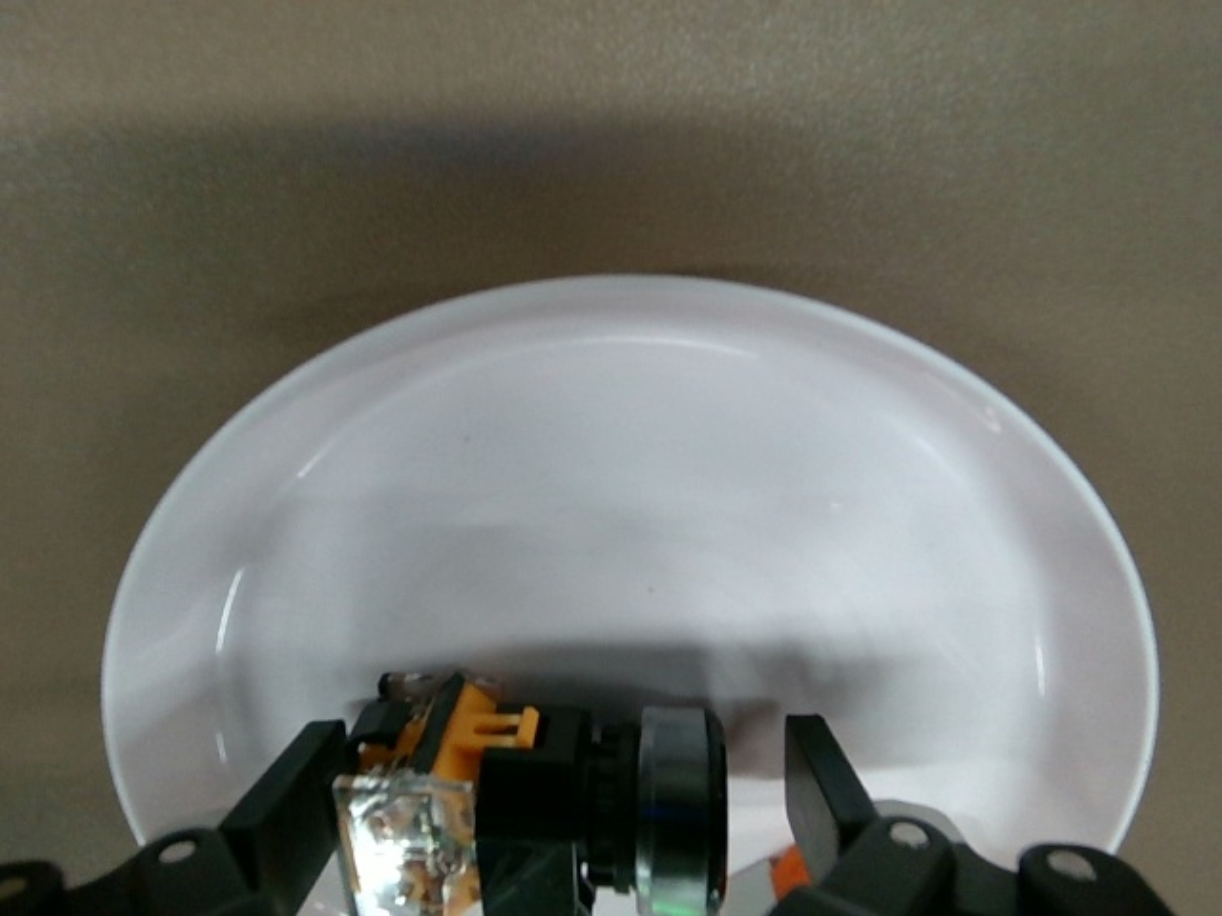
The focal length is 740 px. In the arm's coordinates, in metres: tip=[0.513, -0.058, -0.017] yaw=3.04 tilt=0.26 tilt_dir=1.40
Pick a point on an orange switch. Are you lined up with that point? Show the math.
Orange switch: at (526, 783)
Spot straight below the gripper: (566, 729)
Offset right in the picture ≈ -0.004 m
Offset up in the picture ≈ 0.020 m, after correcting for the viewing angle (in raw pixels, the point is below the landing spot)
Picture right, in the arm's axes = (cos(yaw), sin(yaw)) = (cos(3.04), sin(3.04)) = (-0.995, 0.101)
Picture up, in the arm's axes = (-sin(yaw), cos(yaw)) = (-0.101, -0.995)
Move = offset right * picture right + offset up * picture up = -0.004 * (-0.995, 0.101) + 0.020 * (-0.101, -0.995) = (0.002, -0.020) m
New position = tip + move = (0.513, -0.058) + (0.002, -0.020) = (0.515, -0.078) m
Length of the move = sqrt(0.002^2 + (-0.020)^2) = 0.02010 m
Lined up (within 0.02 m)? 0.02010 >= 0.02, so no
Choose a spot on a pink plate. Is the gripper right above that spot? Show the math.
Pink plate: at (631, 476)
Spot straight below the gripper: (566, 729)
Offset right in the picture ≈ 0.014 m
Offset up in the picture ≈ 0.067 m
Picture right, in the arm's axes = (cos(yaw), sin(yaw)) = (cos(3.04), sin(3.04)) = (-0.995, 0.101)
Picture up, in the arm's axes = (-sin(yaw), cos(yaw)) = (-0.101, -0.995)
Move = offset right * picture right + offset up * picture up = 0.014 * (-0.995, 0.101) + 0.067 * (-0.101, -0.995) = (-0.021, -0.065) m
New position = tip + move = (0.513, -0.058) + (-0.021, -0.065) = (0.492, -0.123) m
Length of the move = sqrt((-0.021)^2 + (-0.065)^2) = 0.068 m
Lined up (within 0.02 m)? 0.068 >= 0.02, so no
